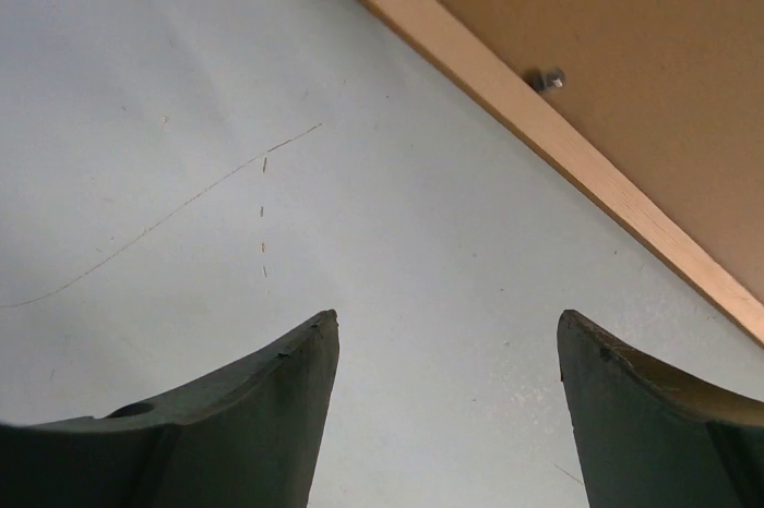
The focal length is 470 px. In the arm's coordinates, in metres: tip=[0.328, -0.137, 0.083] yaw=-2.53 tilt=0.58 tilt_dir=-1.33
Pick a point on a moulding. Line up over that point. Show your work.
Moulding: pixel (619, 185)
Spot straight below the gripper: (411, 252)
Offset right in the image ≈ 0.100 m
Offset up in the image ≈ 0.028 m
Image right, in the arm's axes = (cos(yaw), sin(yaw)) = (cos(-2.53), sin(-2.53)) = (-0.819, -0.574)
Image up, in the arm's axes = (-sin(yaw), cos(yaw)) = (0.574, -0.819)
Move = offset right × image right + offset up × image up = 0.100 × (-0.819, -0.574) + 0.028 × (0.574, -0.819) = (-0.066, -0.080) m
Goal = tip + move = (0.328, -0.137) + (-0.066, -0.080) = (0.262, -0.217) m
Distance to move = √((-0.066)² + (-0.080)²) = 0.104 m
Lined up before moving (within 0.02 m)? 0.104 ≥ 0.02, so no
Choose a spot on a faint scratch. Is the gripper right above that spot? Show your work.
Faint scratch: pixel (150, 229)
Spot straight below the gripper: (411, 252)
Offset right in the image ≈ -0.105 m
Offset up in the image ≈ 0.019 m
Image right, in the arm's axes = (cos(yaw), sin(yaw)) = (cos(-2.53), sin(-2.53)) = (-0.819, -0.574)
Image up, in the arm's axes = (-sin(yaw), cos(yaw)) = (0.574, -0.819)
Move = offset right × image right + offset up × image up = -0.105 × (-0.819, -0.574) + 0.019 × (0.574, -0.819) = (0.097, 0.045) m
Goal = tip + move = (0.328, -0.137) + (0.097, 0.045) = (0.425, -0.092) m
Distance to move = √(0.097² + 0.045²) = 0.107 m
Lined up (within 0.02 m)? 0.107 ≥ 0.02, so no
